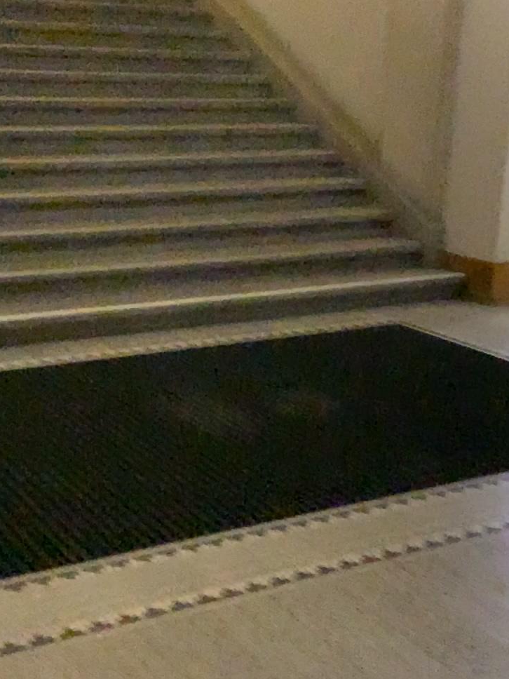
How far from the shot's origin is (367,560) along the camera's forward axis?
3.28 meters

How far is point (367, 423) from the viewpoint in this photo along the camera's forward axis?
442cm

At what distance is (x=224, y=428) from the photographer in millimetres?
4326

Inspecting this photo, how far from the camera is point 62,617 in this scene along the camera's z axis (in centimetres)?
285

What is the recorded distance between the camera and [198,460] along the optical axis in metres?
3.99

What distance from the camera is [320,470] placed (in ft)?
12.9

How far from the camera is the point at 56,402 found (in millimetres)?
4565
